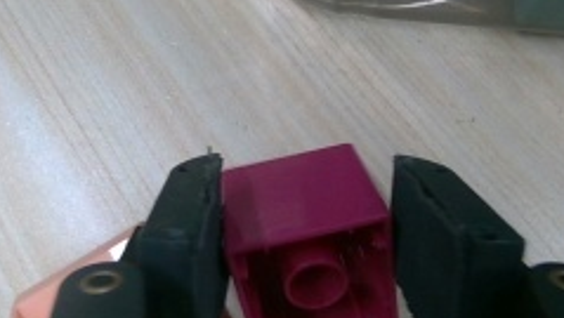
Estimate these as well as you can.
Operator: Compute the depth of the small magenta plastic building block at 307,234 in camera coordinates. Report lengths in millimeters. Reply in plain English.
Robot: It's about 82 mm away.
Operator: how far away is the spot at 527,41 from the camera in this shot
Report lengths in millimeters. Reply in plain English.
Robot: I'd estimate 140 mm.
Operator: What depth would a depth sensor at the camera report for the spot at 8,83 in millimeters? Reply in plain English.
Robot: About 142 mm from the camera.
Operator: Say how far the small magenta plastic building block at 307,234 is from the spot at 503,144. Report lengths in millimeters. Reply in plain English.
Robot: Roughly 74 mm.
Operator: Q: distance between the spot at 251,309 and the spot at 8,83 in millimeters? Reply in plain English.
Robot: Around 103 mm.
